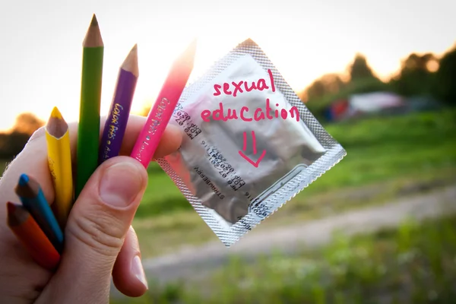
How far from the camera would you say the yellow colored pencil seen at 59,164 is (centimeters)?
approximately 22.7 cm
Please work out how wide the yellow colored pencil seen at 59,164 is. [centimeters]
approximately 0.7 cm
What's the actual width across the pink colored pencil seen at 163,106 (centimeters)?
approximately 0.6 cm
